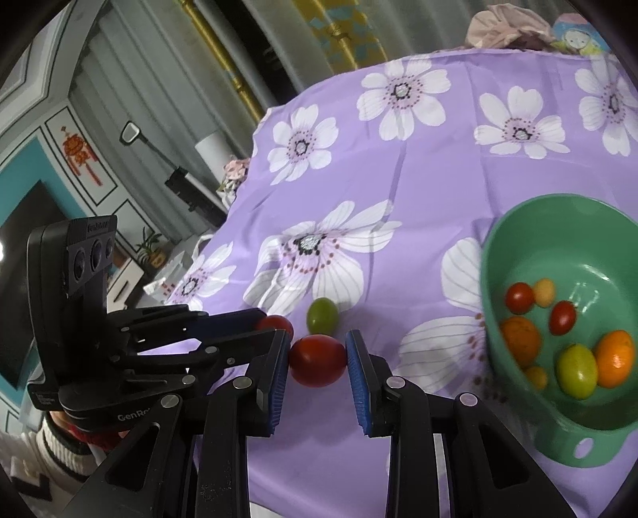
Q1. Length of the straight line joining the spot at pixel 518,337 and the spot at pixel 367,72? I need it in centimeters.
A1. Roughly 67.5 centimeters

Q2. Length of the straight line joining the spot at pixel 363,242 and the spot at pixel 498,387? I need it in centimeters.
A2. Roughly 22.0 centimeters

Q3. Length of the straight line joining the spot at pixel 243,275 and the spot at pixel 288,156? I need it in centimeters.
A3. Roughly 44.0 centimeters

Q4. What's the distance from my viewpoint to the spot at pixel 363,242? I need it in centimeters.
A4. Roughly 29.5 centimeters

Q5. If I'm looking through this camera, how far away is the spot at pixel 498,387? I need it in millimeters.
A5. Roughly 121 millimeters

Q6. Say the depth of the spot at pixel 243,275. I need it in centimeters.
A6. Roughly 41.6 centimeters

